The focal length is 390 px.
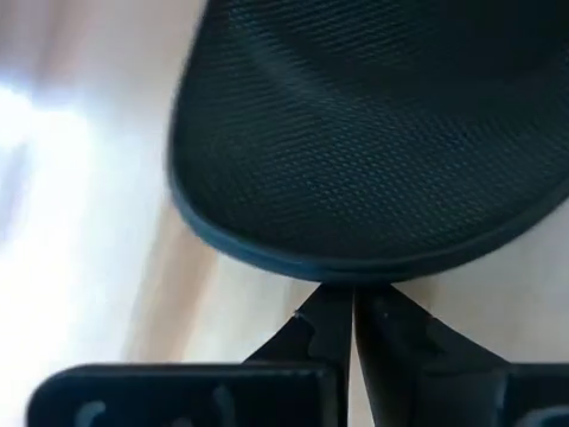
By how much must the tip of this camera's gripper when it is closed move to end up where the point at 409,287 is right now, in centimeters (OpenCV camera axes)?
(2.3, 0.5, 2.0)

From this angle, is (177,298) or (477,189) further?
(177,298)

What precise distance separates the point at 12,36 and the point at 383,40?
0.14 meters

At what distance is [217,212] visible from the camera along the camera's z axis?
0.11 meters

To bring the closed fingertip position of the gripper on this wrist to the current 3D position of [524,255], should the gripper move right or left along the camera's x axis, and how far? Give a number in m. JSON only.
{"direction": "right", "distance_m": 0.063}

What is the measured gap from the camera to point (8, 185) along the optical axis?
0.15 metres

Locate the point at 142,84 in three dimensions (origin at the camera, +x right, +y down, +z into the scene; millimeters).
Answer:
(-51, -47, 144)

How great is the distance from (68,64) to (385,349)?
148 mm

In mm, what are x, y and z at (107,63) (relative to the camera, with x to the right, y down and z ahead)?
(-64, -55, 146)

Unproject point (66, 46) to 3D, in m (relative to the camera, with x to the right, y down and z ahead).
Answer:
(-0.080, -0.061, 0.148)

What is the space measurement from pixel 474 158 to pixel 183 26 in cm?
11.2

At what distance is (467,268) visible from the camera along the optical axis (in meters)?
0.13

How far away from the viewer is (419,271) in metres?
0.10

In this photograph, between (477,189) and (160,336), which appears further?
(160,336)

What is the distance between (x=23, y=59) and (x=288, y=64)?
10.2cm

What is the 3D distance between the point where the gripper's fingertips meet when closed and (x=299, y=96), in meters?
0.06

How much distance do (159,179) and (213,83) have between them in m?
0.04

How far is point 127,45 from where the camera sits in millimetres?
146

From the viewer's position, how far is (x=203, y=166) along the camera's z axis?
116 mm

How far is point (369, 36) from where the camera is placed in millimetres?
117

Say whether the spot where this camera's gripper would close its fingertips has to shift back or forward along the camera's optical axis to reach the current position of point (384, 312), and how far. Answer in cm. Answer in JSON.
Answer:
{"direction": "back", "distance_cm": 3.3}

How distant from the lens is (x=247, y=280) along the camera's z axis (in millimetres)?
136

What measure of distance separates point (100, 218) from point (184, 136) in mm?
49

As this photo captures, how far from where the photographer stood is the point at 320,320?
2.82 inches
